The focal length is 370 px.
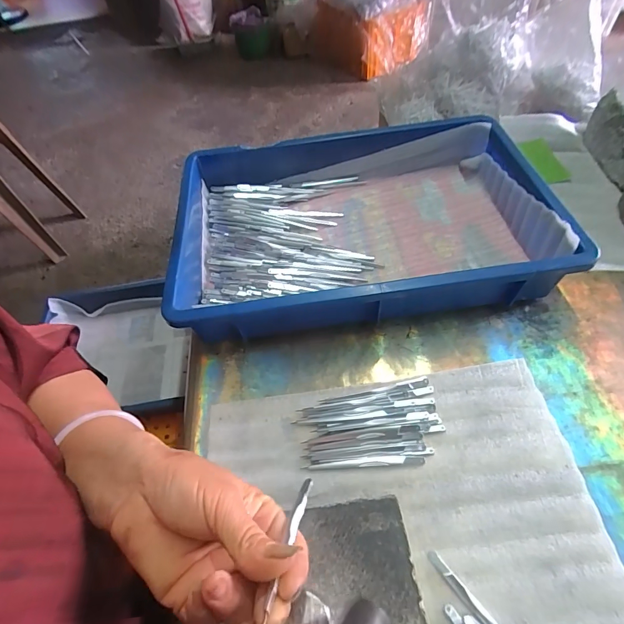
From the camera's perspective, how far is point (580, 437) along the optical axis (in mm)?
337

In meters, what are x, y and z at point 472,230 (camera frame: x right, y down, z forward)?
(0.212, -0.107, 0.491)

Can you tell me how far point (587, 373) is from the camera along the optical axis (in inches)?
14.62

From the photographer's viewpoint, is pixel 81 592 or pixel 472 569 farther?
pixel 472 569

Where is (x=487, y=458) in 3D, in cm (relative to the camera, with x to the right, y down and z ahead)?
(15.4, 12.8, 32.7)

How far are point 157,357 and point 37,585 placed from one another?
615mm

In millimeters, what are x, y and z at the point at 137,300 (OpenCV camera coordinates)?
(-378, -25, 807)

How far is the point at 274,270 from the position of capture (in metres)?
0.446

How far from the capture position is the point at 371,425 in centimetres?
34.7

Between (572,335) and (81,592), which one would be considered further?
(572,335)

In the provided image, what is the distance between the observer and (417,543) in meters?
0.298

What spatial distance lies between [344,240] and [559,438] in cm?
31.8

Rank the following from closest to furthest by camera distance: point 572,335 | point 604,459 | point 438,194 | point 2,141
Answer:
point 604,459, point 572,335, point 438,194, point 2,141

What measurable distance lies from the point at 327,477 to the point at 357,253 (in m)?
0.268

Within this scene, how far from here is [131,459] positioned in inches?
9.18

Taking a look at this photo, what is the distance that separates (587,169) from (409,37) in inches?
67.61

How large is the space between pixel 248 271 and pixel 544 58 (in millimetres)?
975

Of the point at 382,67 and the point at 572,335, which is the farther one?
the point at 382,67

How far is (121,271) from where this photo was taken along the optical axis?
1354 mm

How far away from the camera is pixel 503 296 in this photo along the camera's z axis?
39.2cm

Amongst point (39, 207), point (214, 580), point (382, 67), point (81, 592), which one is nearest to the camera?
point (214, 580)

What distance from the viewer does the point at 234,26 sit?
2.323 meters

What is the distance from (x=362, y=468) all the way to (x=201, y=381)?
0.629ft
